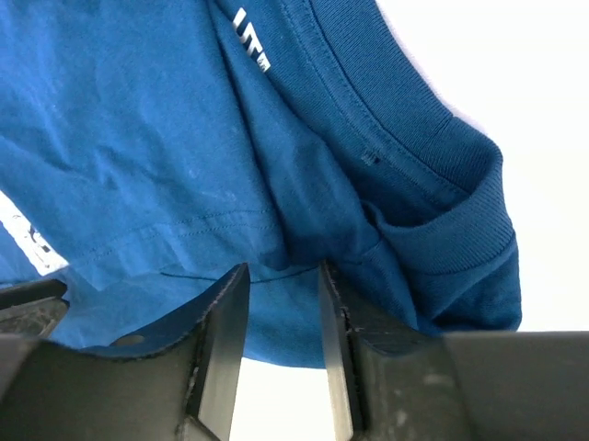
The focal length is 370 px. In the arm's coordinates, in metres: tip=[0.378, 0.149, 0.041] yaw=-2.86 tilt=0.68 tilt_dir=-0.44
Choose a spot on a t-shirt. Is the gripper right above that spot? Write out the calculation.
T-shirt: at (187, 140)
Going straight down, the gripper lands at: (284, 269)
Gap right in the picture ≈ -0.042 m
Gap up in the picture ≈ 0.050 m
Picture right, in the arm's axes = (cos(yaw), sin(yaw)) = (cos(-2.86), sin(-2.86)) = (-0.961, -0.278)
Picture up, in the arm's axes = (-sin(yaw), cos(yaw)) = (0.278, -0.961)
Move = gap right * picture right + gap up * picture up = -0.042 * (-0.961, -0.278) + 0.050 * (0.278, -0.961) = (0.054, -0.036) m
Target = tip + move = (0.378, 0.149) + (0.054, -0.036) = (0.432, 0.113) m
Length of the move = sqrt(0.054^2 + (-0.036)^2) = 0.065 m
Lined up (within 0.02 m)? 0.065 >= 0.02, so no
